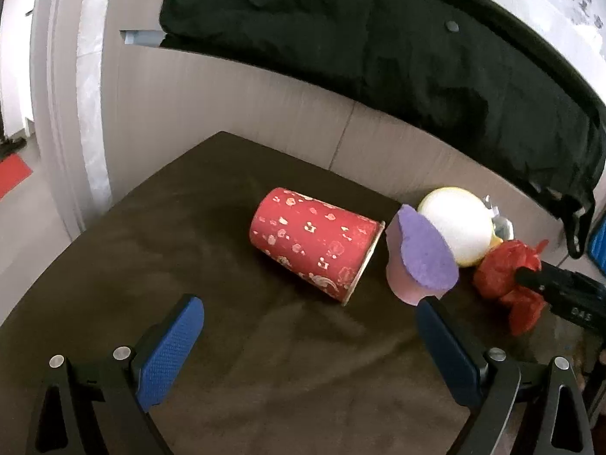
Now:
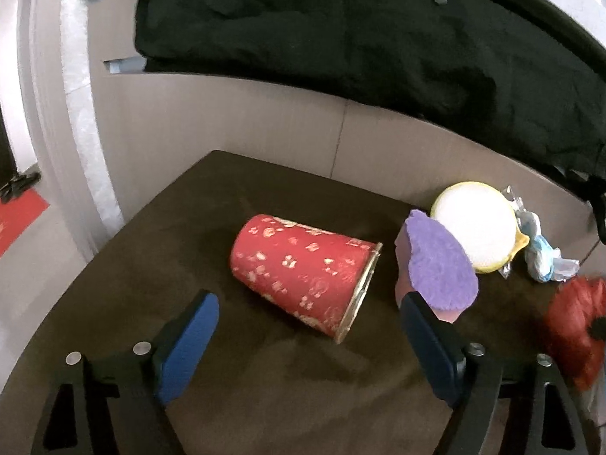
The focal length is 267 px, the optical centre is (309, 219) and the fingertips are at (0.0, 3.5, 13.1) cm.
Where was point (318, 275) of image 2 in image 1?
[335, 239]
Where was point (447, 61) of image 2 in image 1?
[450, 81]
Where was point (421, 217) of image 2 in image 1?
[411, 211]
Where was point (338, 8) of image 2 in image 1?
[363, 20]
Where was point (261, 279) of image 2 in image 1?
[281, 241]
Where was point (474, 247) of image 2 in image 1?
[455, 243]
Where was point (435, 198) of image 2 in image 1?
[422, 198]
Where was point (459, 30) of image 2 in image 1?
[465, 56]
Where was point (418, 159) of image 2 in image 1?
[410, 162]
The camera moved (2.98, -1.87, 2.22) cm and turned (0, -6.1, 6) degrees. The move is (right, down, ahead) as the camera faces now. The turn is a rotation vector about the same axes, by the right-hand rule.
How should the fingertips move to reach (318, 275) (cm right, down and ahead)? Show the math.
Same point in image 1: (335, 239)
Lens distortion: small
Corrected for the turn = (335, 239) rotated by (0, 6.1, -6) degrees = (366, 235)
Parallax in x = 366 - 318 = 48 px
Pixels from centre = 366 - 309 = 57 px
Depth = (focal length * move right - pixels from centre * move ahead) / parallax = (267 * 2.98 - 57 * 2.22) / 48 = (795.66 - 126.54) / 48 = 669.12 / 48 = 13.9 cm
Right of the camera = (x - centre x) * depth / focal length = (318 - 309) * 13.9 / 267 = 0.5 cm
Down from the camera = (y - centre y) * depth / focal length = (275 - 219) * 13.9 / 267 = 2.9 cm
Offset = (right, down, depth) - fingertips = (0.5, 2.9, 13.9) - (0.0, 3.5, 13.1) = (0.5, -0.6, 0.8) cm
Is that point where the fingertips would close? maybe
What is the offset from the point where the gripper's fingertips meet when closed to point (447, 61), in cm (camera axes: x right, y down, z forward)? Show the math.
Same point in image 1: (450, 81)
Lens distortion: significant, but it mostly cancels in the depth
Corrected for the turn = (450, 81) rotated by (0, 6.1, -6) degrees = (472, 56)
Parallax in x = 472 - 447 = 25 px
Pixels from centre = 472 - 309 = 163 px
Depth = (focal length * move right - pixels from centre * move ahead) / parallax = (267 * 2.98 - 163 * 2.22) / 25 = (795.66 - 361.86) / 25 = 433.8 / 25 = 17.4 cm
Right of the camera: about 11.8 cm
Down from the camera: about -13.4 cm
Offset = (right, down, depth) - fingertips = (11.8, -13.4, 17.4) - (0.0, 3.5, 13.1) = (11.8, -16.9, 4.3) cm
Is that point where the fingertips would close? no
